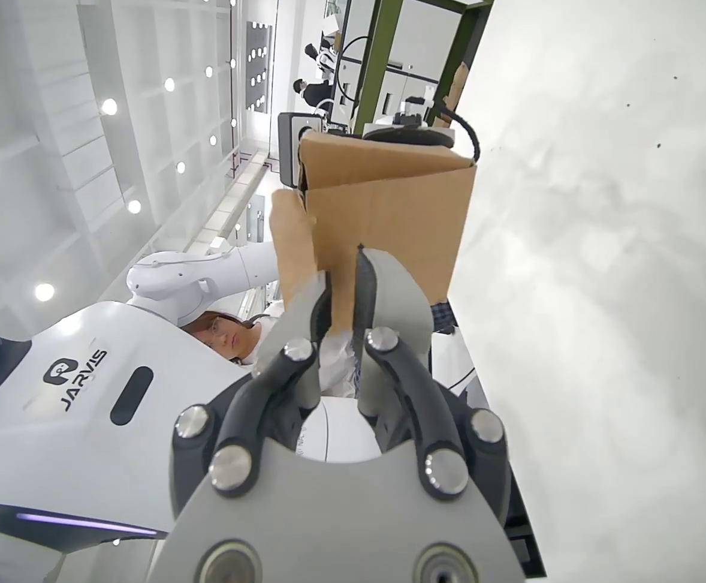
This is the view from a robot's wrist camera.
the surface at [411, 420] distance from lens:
2.8 inches
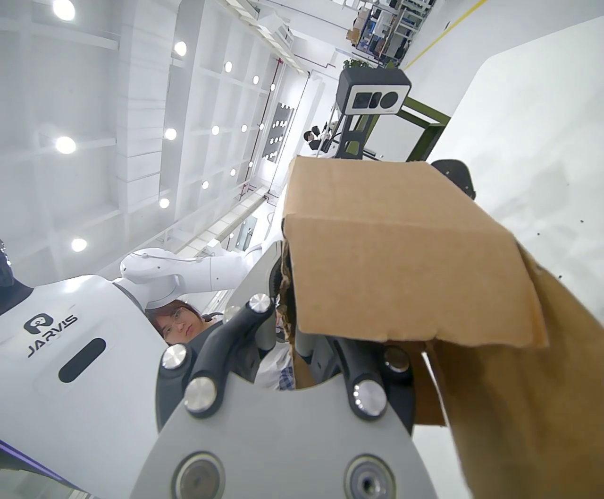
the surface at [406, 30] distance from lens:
138.9 inches
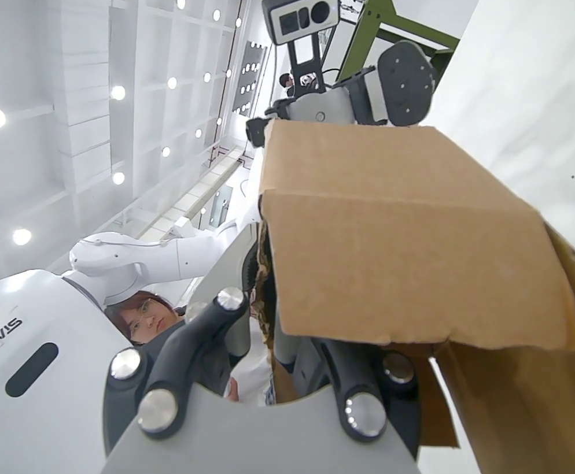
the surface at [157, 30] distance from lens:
153.2 inches
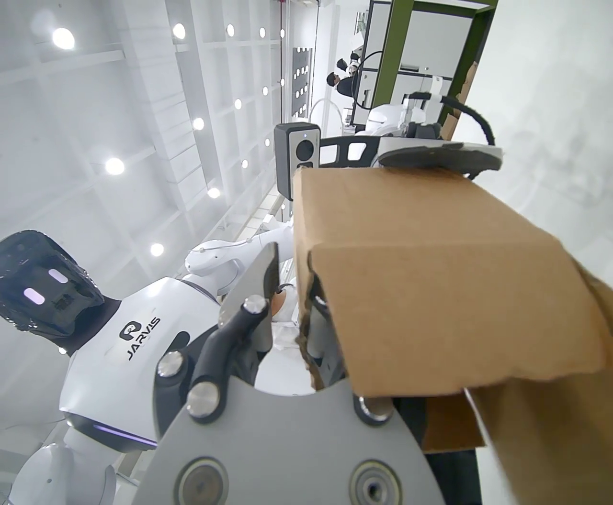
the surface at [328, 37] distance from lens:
205.6 inches
